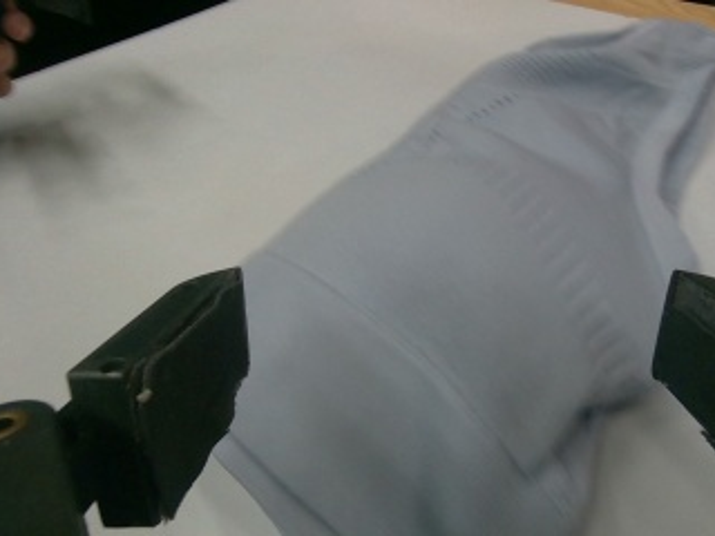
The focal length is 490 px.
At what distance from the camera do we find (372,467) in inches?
6.25

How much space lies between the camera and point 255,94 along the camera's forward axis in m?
0.394

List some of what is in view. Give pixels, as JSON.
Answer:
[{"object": "cloth", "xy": [465, 293]}]

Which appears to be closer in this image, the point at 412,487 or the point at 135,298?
the point at 412,487

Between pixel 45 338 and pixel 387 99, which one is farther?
pixel 387 99

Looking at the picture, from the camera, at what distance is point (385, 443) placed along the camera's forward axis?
16.1 cm

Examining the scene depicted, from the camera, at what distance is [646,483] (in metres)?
0.145

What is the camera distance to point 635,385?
16.4 cm

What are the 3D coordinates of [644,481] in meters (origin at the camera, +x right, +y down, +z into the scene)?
(0.091, 0.068, 0.146)

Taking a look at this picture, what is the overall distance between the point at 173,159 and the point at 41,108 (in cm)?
19.1

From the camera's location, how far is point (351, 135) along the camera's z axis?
0.323m

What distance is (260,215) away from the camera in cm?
28.2

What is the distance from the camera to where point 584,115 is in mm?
256

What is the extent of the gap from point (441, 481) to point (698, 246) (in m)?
0.156

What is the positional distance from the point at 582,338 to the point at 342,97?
0.265m

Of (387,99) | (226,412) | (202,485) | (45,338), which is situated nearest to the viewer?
(226,412)

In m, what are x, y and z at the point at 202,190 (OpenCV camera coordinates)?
(-0.096, -0.048, 0.313)

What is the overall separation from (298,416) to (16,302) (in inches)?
7.46
